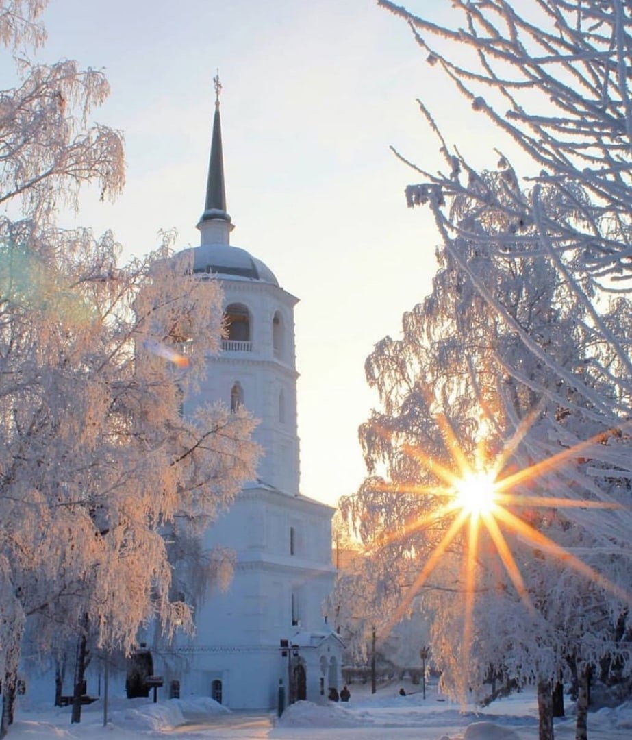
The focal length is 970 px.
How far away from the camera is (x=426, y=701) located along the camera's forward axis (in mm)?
41000

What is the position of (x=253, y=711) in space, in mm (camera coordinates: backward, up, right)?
(-35219, -12434, -2295)

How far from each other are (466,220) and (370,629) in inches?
555

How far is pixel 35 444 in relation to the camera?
12039 millimetres

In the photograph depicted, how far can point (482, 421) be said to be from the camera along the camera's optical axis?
56.2 ft

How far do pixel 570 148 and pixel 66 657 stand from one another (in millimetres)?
25841

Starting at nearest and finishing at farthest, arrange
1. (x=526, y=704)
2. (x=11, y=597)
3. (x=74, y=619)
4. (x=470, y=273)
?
(x=470, y=273), (x=11, y=597), (x=74, y=619), (x=526, y=704)

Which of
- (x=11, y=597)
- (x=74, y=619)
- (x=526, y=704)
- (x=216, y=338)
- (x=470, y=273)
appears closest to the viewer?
(x=470, y=273)

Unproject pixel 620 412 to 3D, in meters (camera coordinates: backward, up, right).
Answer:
(-3.14, -0.14, 0.99)

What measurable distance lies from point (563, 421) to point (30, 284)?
881cm

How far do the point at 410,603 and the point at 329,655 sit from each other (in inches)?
910

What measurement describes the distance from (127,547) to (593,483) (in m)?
10.8

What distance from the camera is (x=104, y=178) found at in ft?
43.7

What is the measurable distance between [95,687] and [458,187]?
123ft

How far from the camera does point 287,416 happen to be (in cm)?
4212

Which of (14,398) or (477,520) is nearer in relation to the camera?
(14,398)

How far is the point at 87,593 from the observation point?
42.5 feet

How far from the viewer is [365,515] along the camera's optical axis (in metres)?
18.2

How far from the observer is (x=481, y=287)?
10.3ft

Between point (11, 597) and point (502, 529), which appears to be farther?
point (502, 529)

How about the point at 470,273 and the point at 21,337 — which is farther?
the point at 21,337

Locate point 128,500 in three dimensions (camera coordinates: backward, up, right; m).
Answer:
(-12.79, -1.73, -2.48)

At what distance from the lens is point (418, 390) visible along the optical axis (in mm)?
18609
